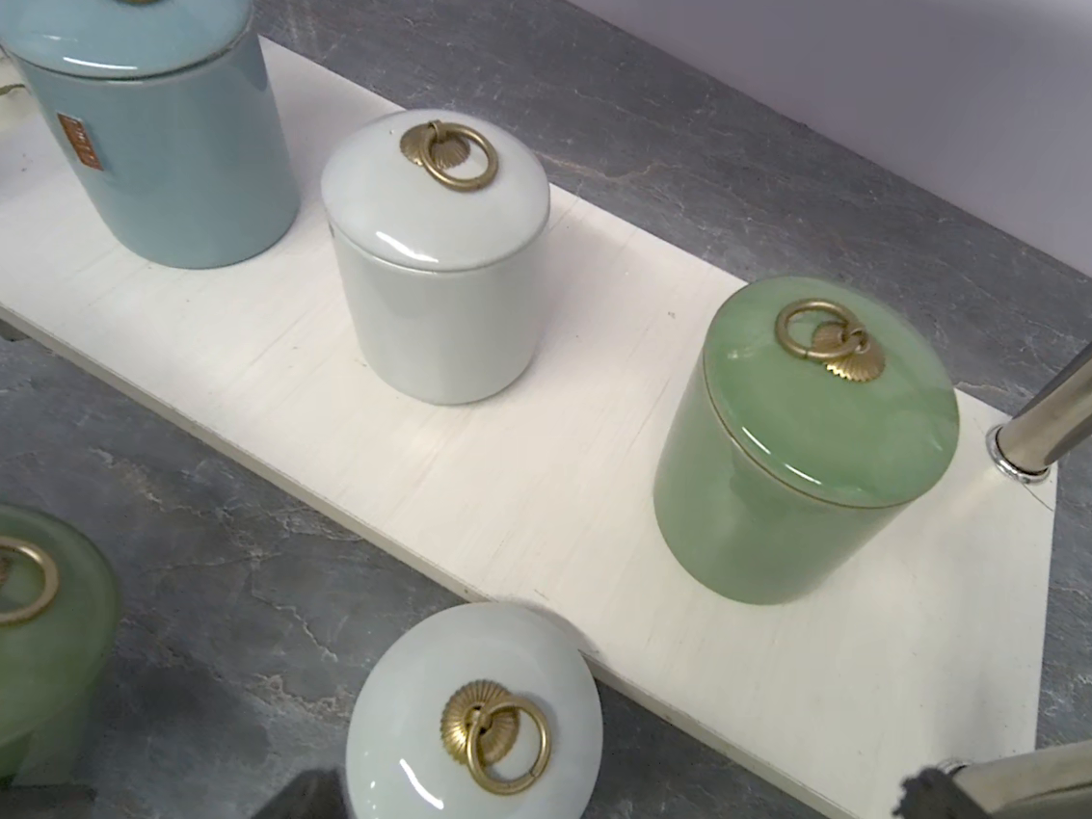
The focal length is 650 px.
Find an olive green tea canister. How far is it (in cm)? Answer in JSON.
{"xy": [812, 438], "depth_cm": 17.9}
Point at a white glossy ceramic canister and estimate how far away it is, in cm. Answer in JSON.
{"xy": [432, 185], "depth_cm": 20.5}
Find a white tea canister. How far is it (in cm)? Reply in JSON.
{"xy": [477, 711], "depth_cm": 18.5}
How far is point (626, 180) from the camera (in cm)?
47.0
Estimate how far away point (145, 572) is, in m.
0.276
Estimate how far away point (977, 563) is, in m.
0.275
